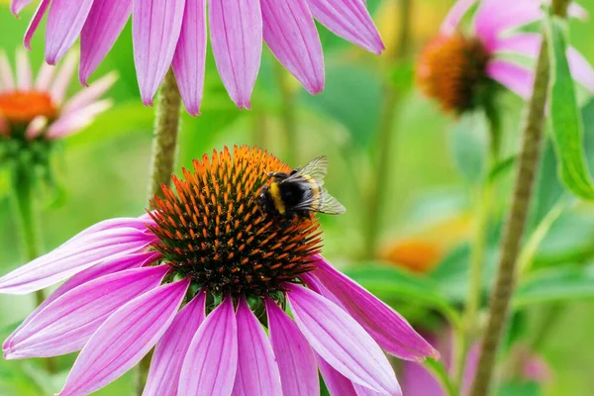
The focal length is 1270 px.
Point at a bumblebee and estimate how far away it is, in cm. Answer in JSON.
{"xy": [299, 192], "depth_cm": 28.1}
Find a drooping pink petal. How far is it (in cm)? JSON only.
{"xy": [81, 313], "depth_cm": 24.3}
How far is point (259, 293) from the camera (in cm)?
26.7
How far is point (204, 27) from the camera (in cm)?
24.3
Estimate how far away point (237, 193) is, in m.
0.28
